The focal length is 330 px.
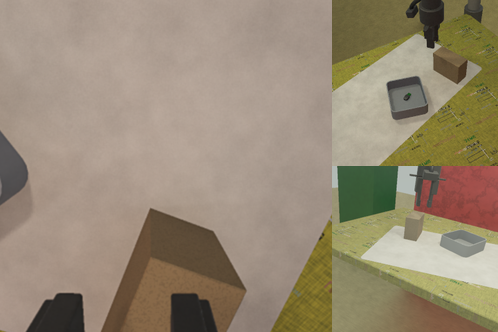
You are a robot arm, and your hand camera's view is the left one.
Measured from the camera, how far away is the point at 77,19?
22.3 centimetres

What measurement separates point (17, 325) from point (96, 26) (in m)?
0.24

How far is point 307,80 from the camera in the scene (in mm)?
237

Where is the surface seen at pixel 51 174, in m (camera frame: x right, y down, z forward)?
(-0.085, 0.007, 0.238)

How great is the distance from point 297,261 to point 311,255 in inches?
0.48

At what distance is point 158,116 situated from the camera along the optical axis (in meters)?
0.23

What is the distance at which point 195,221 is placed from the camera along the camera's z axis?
0.816 ft

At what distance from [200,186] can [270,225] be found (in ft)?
0.21

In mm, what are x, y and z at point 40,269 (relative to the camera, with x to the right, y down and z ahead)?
(-99, 81, 248)

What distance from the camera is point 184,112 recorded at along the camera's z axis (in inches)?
9.30

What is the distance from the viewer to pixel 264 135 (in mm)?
242

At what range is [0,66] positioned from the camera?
0.738 feet

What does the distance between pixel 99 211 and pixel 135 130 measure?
6.7cm

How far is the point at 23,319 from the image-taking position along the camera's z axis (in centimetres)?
25.4

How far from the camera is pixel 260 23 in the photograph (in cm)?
23.0

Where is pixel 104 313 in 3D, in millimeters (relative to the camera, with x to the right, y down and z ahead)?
(-51, 121, 257)
